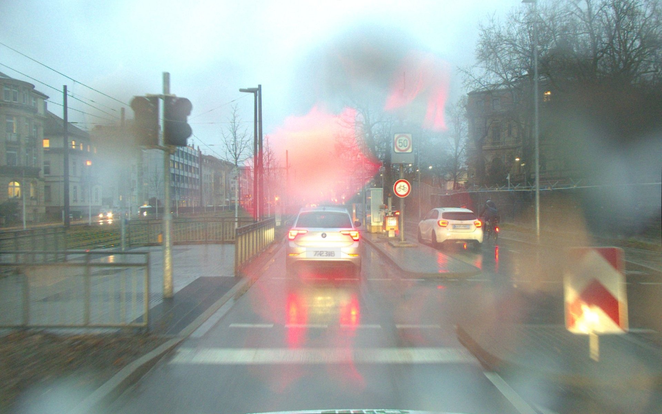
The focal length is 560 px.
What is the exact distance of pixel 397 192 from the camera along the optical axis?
19173mm

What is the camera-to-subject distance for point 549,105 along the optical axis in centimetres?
530

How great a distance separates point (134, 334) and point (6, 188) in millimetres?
69961

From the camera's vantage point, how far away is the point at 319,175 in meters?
11.6

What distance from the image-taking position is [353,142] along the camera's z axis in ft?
62.6

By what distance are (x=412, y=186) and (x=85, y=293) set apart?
46.0ft

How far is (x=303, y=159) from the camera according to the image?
11668 millimetres

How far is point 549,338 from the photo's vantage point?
5.22 meters

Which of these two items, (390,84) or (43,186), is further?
(43,186)

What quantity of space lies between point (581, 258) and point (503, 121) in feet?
4.73

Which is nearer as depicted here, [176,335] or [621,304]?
[621,304]

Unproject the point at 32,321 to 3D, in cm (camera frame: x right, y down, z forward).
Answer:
(-354, 131, 648)

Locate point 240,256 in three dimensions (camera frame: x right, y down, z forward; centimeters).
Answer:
(-206, 109, 1200)

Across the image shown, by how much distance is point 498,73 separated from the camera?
215 inches

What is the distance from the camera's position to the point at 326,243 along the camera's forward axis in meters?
11.7

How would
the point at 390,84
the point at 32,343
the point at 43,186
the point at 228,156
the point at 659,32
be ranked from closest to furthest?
the point at 659,32, the point at 32,343, the point at 390,84, the point at 228,156, the point at 43,186

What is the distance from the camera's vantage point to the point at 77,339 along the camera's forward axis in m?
6.08

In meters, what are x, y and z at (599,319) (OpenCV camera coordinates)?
(2.41, 1.02, 5.12)

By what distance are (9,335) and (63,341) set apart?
2.00 feet

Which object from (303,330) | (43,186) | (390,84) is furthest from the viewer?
(43,186)

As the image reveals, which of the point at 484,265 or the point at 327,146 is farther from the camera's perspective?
the point at 327,146

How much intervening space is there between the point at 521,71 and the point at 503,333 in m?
2.39

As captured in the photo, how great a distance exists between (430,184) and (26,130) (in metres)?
64.7
